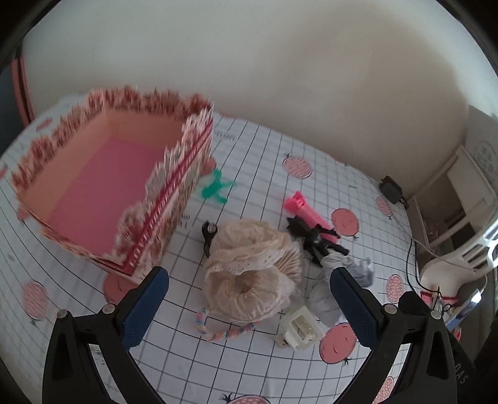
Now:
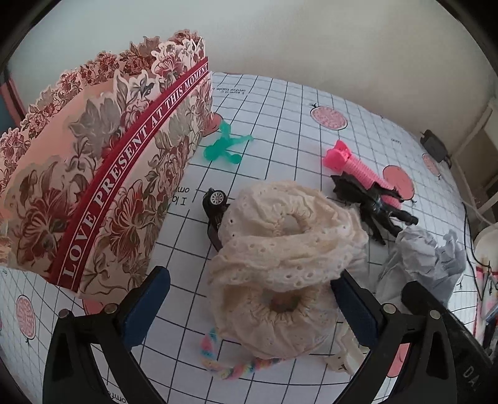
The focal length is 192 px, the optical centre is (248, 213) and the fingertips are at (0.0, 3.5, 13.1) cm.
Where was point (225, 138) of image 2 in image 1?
[217, 182]
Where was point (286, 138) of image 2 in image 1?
[260, 185]
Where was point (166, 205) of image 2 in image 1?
[175, 227]
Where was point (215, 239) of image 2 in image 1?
[208, 253]
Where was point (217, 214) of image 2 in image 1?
[210, 238]
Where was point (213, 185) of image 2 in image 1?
[207, 218]
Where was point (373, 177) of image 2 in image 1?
[318, 220]
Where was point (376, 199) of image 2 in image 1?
[317, 235]
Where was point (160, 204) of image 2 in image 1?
[173, 226]
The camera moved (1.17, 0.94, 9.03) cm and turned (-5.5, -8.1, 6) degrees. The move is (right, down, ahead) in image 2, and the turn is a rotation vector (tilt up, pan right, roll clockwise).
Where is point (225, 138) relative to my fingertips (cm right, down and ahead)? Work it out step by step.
In image 1: (217, 182)
Lens distortion: too large to triangulate
Depth by eye ~ 19.5 cm
Right of the camera ~ -2.4 cm
Down from the camera ~ -8.1 cm
Offset = (right, down, depth) - fingertips = (-2.4, -8.1, 19.5) - (0.0, 3.5, 13.1) = (-2.4, -11.6, 6.4) cm
Would closing now pinch that exact spot? no
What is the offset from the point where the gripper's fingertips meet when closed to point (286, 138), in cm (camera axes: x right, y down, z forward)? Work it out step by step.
In image 1: (260, 185)
Lens distortion: too large to triangulate
Depth by eye ~ 21.5 cm
Right of the camera ~ 4.7 cm
Down from the camera ~ -9.0 cm
Offset = (right, down, depth) - fingertips = (4.7, -9.0, 21.5) - (0.0, 3.5, 13.1) = (4.7, -12.5, 8.4) cm
Would closing now pinch that exact spot? no
